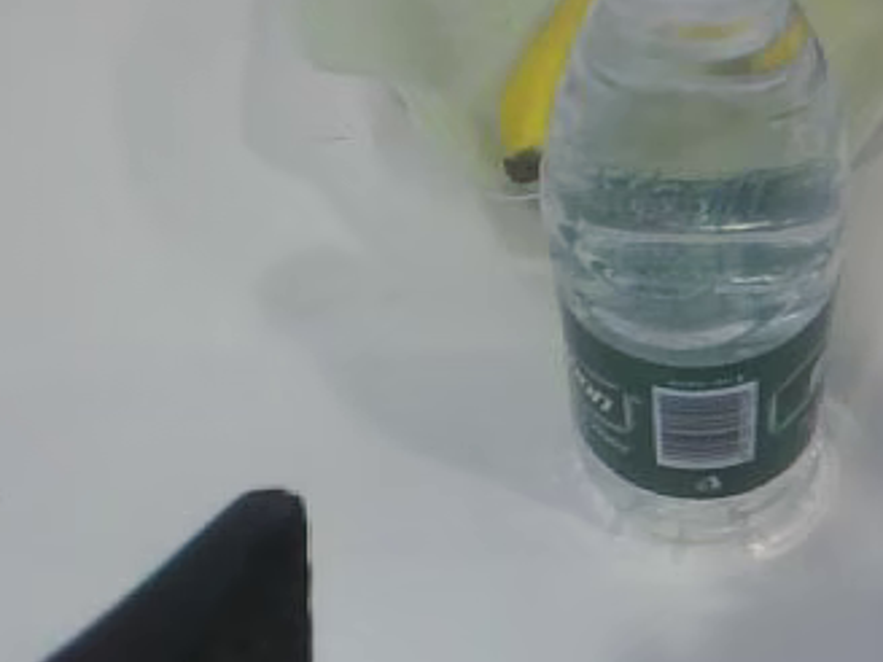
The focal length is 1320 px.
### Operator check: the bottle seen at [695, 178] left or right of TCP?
Right, no doubt.

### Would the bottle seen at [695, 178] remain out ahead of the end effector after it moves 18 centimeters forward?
No

